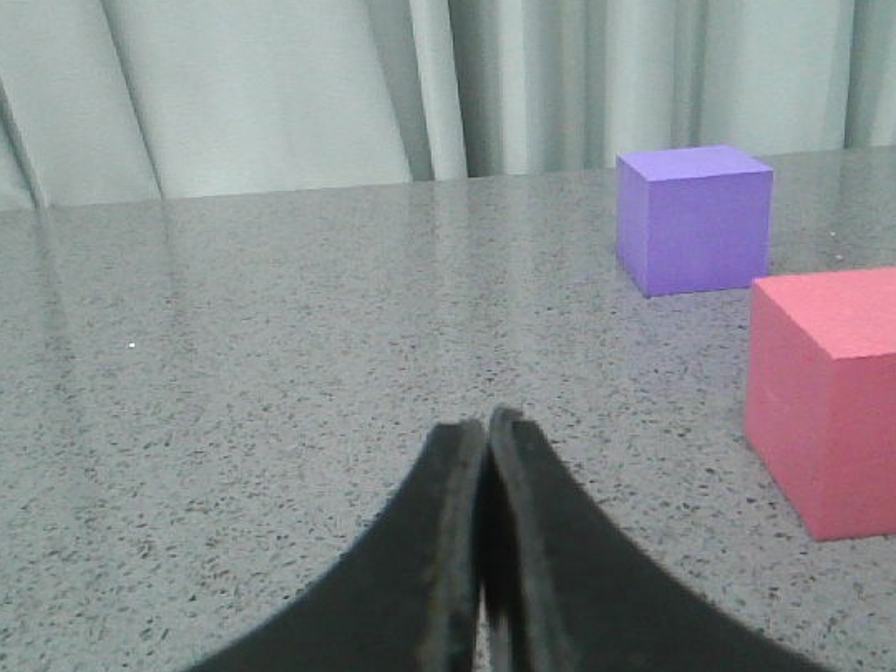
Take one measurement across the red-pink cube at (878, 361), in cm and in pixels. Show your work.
Real size: about 8.2 cm
Endpoints: (878, 269), (878, 533)
Apparent size = 533 - 269 = 264 px
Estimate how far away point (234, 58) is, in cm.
61.6
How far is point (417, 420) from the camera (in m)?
0.308
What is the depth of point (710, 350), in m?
0.346
